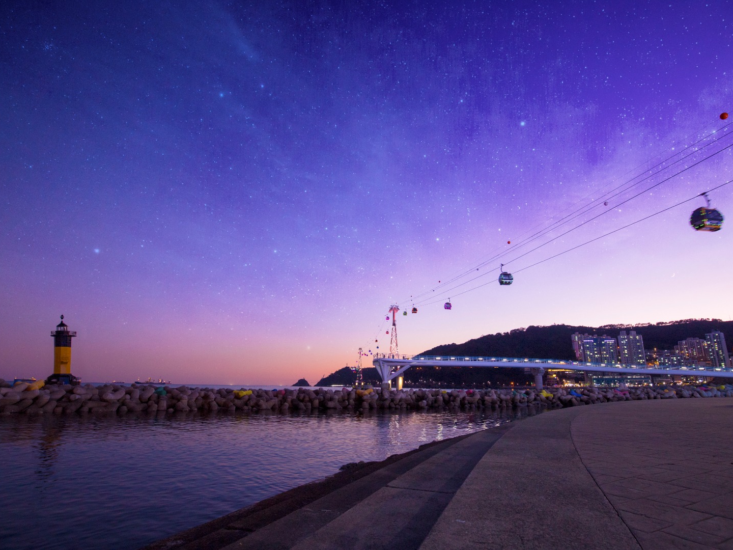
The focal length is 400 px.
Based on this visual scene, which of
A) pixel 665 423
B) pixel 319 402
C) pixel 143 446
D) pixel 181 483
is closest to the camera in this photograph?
pixel 181 483

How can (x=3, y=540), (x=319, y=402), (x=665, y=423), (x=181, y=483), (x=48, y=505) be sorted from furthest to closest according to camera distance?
(x=319, y=402) → (x=665, y=423) → (x=181, y=483) → (x=48, y=505) → (x=3, y=540)

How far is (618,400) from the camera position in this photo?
4144cm

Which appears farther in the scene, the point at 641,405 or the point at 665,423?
the point at 641,405

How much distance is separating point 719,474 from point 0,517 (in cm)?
1095

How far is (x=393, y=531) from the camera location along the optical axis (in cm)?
365

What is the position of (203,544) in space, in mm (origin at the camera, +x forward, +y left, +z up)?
(4836, 1966, -3251)

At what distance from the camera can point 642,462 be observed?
573 cm

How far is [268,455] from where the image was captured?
1246 centimetres

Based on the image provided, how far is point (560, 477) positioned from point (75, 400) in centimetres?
2979

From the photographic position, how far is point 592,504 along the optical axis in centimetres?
365

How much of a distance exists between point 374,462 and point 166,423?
14.4 metres

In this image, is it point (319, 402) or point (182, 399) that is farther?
point (319, 402)

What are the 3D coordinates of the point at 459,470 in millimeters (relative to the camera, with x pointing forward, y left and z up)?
(6324, -1472, -3098)

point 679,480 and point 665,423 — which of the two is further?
point 665,423

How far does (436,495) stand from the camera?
4.83 metres

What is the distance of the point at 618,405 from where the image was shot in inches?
816

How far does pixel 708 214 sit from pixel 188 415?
90.7ft

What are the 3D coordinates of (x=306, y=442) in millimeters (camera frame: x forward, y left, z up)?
(15123, 2274, -6349)

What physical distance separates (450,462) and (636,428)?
20.5ft

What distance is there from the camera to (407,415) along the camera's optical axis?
28.5 metres

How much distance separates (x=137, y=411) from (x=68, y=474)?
18994 mm

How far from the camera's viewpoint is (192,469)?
10495 millimetres
